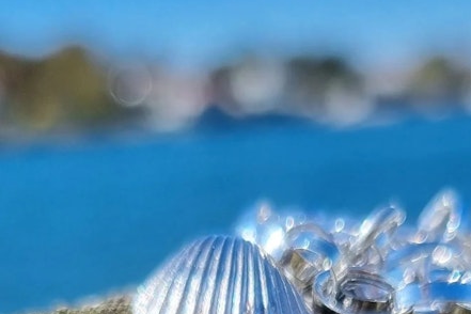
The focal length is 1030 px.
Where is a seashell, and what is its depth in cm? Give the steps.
Position in the image: (222, 298)
Opposite edges: (139, 289), (312, 313)
Span in pixels = √((312 - 139)² + (313 - 289)²) = 175 px
Actual span ≈ 1.5 cm
Depth = focal length · actual span / span in pixels = 1030 · 1.5 / 175 = 8.8 cm
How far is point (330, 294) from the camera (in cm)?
9.4
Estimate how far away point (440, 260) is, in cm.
10.2
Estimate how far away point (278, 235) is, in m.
0.105
